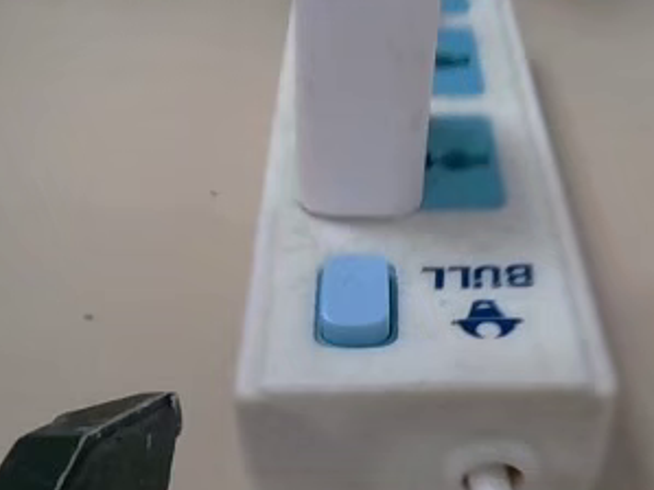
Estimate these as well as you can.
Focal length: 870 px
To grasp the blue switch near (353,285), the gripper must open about 12 millimeters.
